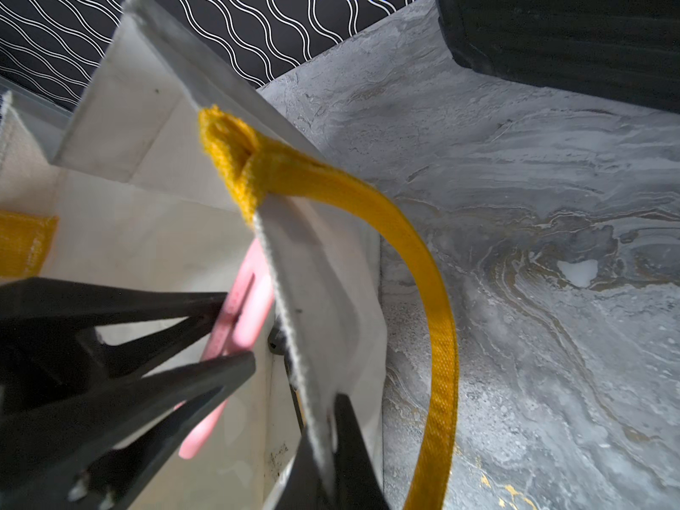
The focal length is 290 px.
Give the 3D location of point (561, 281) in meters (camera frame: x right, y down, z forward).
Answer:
(0.154, 0.017, 0.202)

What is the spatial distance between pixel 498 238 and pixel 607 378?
104 millimetres

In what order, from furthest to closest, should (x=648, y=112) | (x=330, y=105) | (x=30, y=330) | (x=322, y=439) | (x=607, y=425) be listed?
(x=330, y=105) → (x=648, y=112) → (x=607, y=425) → (x=30, y=330) → (x=322, y=439)

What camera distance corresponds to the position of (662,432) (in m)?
0.163

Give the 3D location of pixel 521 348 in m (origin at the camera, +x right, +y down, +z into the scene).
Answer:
(0.129, 0.062, 0.206)

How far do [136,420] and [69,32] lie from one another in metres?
0.656

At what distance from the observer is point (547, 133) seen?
22.7 cm

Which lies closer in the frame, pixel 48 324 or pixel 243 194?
pixel 243 194

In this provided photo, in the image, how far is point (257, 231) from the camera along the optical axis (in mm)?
78

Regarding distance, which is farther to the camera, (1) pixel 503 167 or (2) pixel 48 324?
(1) pixel 503 167

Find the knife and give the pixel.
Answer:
(242, 309)

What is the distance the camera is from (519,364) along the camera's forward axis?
0.204 metres

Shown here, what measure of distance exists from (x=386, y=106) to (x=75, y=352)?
0.328 m

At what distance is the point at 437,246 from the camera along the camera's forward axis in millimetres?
255

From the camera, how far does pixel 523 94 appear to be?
244 mm

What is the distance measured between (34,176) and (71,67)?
0.577 metres

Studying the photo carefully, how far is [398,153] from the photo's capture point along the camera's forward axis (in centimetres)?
30.0

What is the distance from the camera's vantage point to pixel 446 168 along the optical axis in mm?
267
